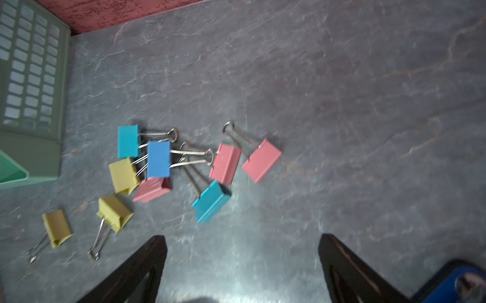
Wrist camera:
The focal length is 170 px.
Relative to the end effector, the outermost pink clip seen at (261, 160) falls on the right.
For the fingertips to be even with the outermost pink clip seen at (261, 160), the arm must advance 14.2 cm.
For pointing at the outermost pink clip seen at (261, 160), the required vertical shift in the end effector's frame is down.
